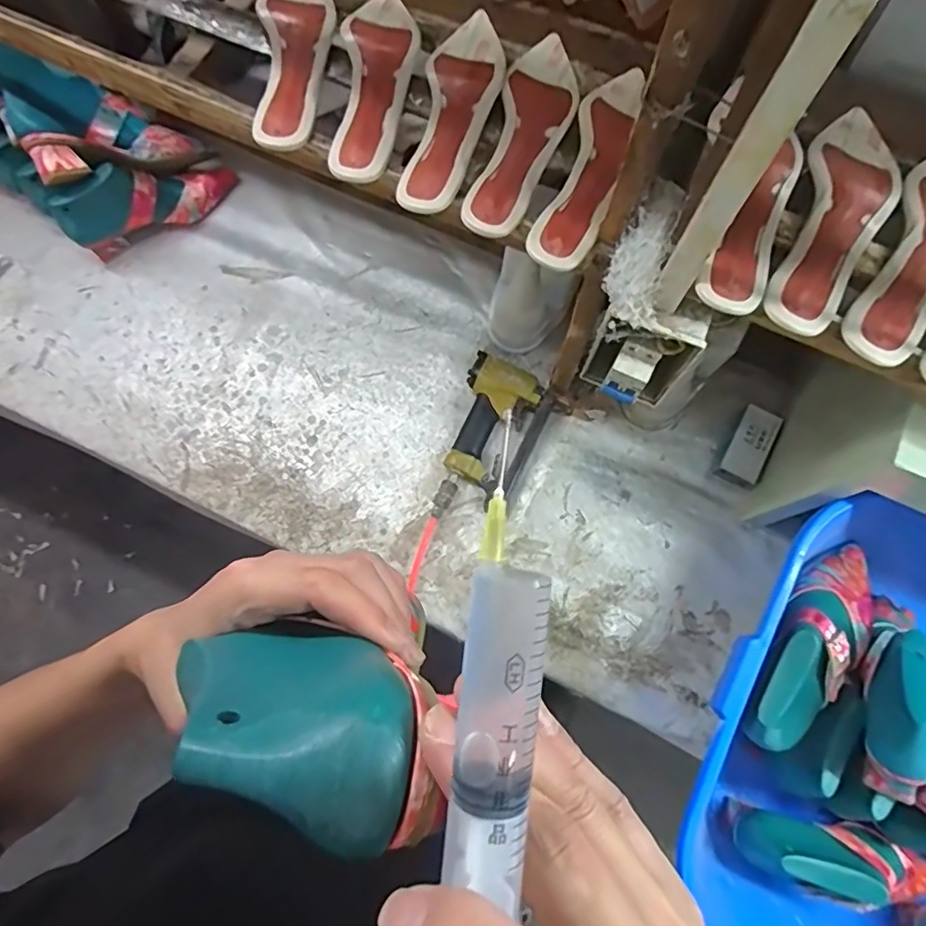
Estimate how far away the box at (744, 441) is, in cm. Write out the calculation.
Edges: (768, 411), (732, 483)
Actual size ≈ 10.9 cm
Size in the image = √((768 − 732)² + (483 − 411)²) = 80 px
Focal length ≈ 560 px
Distance = focal length × actual size ÷ size in the image = 560 × 10.9 ÷ 80 = 76.3 cm
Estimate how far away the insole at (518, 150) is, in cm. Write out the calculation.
Edges: (557, 34), (487, 237)
Actual size ≈ 20.5 cm
Size in the image = √((557 − 487)² + (237 − 34)²) = 215 px
Distance = focal length × actual size ÷ size in the image = 560 × 20.5 ÷ 215 = 53.4 cm
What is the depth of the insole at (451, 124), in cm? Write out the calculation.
Edges: (481, 9), (429, 214)
Actual size ≈ 20.4 cm
Size in the image = √((481 − 429)² + (214 − 9)²) = 211 px
Distance = focal length × actual size ÷ size in the image = 560 × 20.4 ÷ 211 = 54.1 cm
